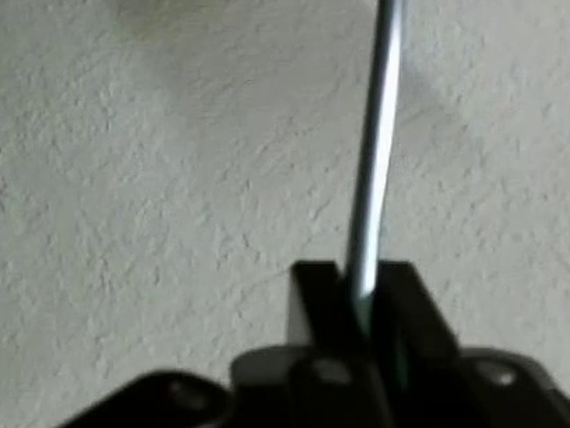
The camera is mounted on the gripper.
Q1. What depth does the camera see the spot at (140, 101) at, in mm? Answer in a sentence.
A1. The range from the camera to the spot at (140, 101) is 400mm.

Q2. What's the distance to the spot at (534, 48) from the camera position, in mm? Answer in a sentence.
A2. Measured from the camera, the spot at (534, 48) is 419mm away.

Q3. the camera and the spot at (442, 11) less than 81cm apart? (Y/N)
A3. Y

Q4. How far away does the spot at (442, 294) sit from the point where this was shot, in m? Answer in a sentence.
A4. The estimated depth of the spot at (442, 294) from the camera is 0.394m.

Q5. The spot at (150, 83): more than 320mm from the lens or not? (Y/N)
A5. Y

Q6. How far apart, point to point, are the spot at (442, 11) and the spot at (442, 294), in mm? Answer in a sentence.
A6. The distance of the spot at (442, 11) from the spot at (442, 294) is about 114mm.

